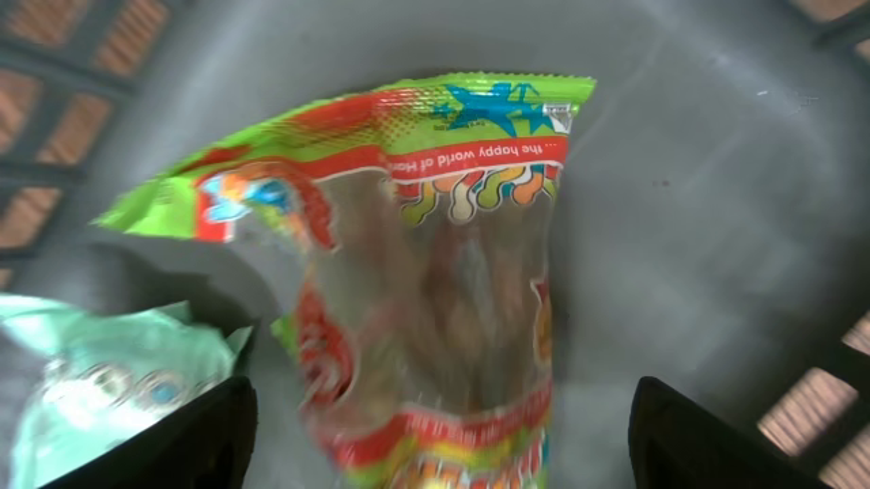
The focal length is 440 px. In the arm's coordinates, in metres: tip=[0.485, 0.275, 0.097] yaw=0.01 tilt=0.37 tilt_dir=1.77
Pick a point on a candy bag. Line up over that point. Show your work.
Candy bag: pixel (397, 177)
Spot straight below the gripper: (448, 315)
Offset right in the image ≈ -0.014 m
Offset up in the image ≈ 0.050 m
Image right, in the arm's axes = (cos(yaw), sin(yaw)) = (cos(0.01), sin(0.01)) = (1.000, 0.010)
Image up, in the arm's axes = (-sin(yaw), cos(yaw)) = (-0.010, 1.000)
Move = offset right × image right + offset up × image up = -0.014 × (1.000, 0.010) + 0.050 × (-0.010, 1.000) = (-0.015, 0.050) m
New position = tip + move = (0.485, 0.275) + (-0.015, 0.050) = (0.470, 0.325) m
Length of the move = √((-0.015)² + 0.050²) = 0.052 m
Already lined up (within 0.02 m)? 0.052 ≥ 0.02, so no
